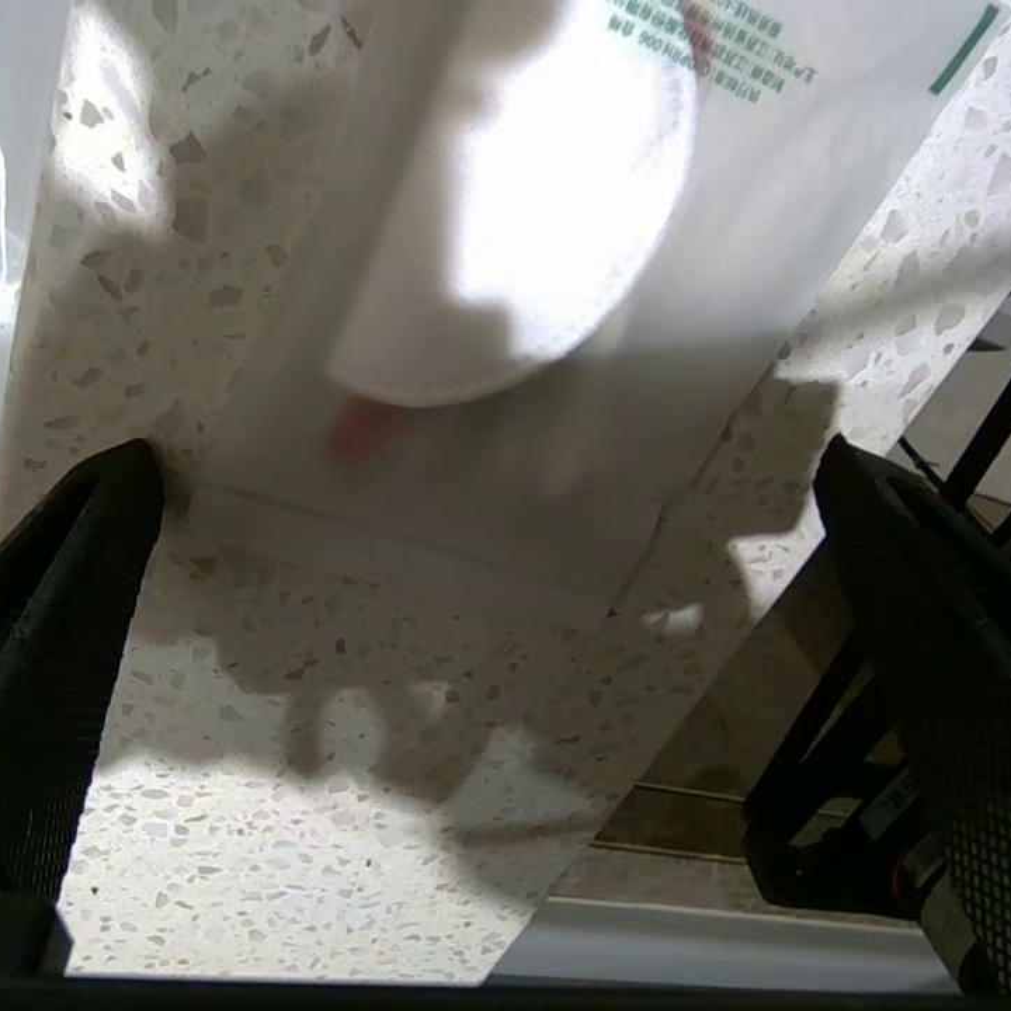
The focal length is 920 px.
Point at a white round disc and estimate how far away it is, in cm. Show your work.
Pixel: (527, 212)
Opposite edges: (411, 157), (652, 258)
Size in the image = √((652 - 411)² + (258 - 157)²) = 261 px
True size ≈ 3.3 cm
Depth = focal length · true size / size in the image = 920 · 3.3 / 261 = 11.6 cm
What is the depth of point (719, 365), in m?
0.130
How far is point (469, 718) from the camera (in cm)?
16.8
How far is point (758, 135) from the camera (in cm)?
11.0
